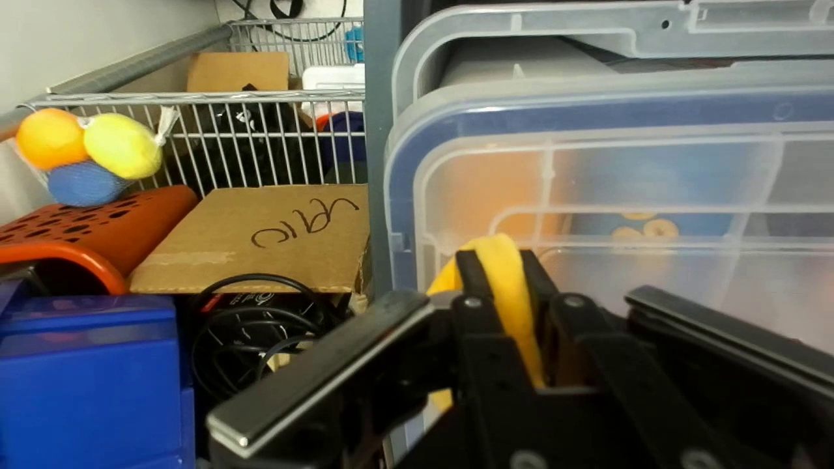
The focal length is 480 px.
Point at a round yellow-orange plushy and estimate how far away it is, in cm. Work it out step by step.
Location: (50, 132)
Endpoints: (43, 109), (58, 166)
Size in pixels = sqrt((58 - 43)**2 + (166 - 109)**2) = 59 px
Physical size ~ 6.7 cm
Distance from the camera = focal length * physical size / size in pixels = 480 * 6.7 / 59 = 54.5 cm
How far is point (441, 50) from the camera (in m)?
0.245
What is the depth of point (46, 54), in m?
0.690
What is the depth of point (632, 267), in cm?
22.1
